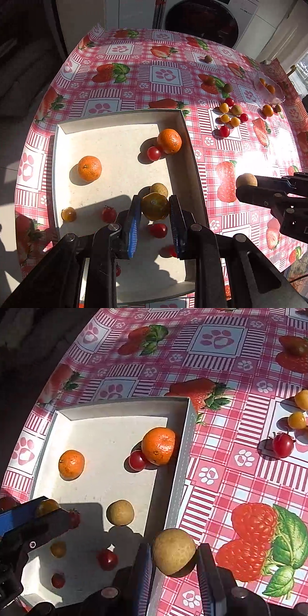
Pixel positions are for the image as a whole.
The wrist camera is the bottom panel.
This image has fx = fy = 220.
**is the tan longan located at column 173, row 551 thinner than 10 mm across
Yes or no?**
No.

